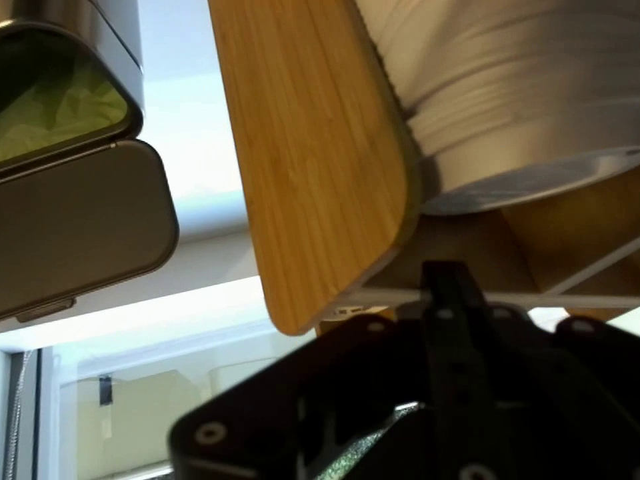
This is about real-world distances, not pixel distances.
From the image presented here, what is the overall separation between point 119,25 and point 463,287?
36.5 cm

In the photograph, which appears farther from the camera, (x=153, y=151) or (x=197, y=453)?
(x=153, y=151)

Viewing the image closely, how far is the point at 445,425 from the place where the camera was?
0.255 feet

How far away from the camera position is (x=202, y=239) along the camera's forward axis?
3.118ft

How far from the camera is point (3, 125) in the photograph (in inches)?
16.79

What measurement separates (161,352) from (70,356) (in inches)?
7.57

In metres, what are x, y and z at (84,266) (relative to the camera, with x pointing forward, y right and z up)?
(0.389, -0.180, -0.020)

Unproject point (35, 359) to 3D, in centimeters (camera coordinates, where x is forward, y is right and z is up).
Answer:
(100.8, -55.9, -23.7)

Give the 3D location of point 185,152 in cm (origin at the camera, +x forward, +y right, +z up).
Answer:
(76.9, -20.6, 13.5)

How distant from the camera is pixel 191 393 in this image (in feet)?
5.232

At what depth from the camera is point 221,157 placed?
796 mm

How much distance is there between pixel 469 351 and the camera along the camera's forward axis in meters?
0.101

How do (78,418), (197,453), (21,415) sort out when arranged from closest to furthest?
(197,453) → (21,415) → (78,418)

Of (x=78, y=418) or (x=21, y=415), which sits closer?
(x=21, y=415)

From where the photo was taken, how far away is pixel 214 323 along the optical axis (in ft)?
3.493

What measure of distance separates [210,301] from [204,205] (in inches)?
7.46

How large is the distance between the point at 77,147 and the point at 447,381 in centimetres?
40.0

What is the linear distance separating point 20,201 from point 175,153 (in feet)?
1.216

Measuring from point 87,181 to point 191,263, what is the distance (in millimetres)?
531

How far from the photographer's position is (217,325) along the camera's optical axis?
1.086m

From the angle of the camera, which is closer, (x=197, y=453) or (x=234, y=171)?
(x=197, y=453)

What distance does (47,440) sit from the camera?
981 millimetres

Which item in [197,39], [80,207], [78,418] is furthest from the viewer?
[78,418]
